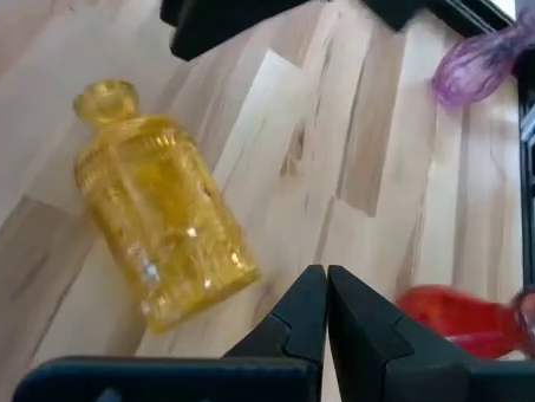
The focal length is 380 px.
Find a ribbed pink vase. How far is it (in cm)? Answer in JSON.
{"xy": [474, 69], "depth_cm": 37.6}
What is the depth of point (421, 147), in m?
0.37
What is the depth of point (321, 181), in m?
0.30
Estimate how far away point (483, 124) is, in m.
0.44
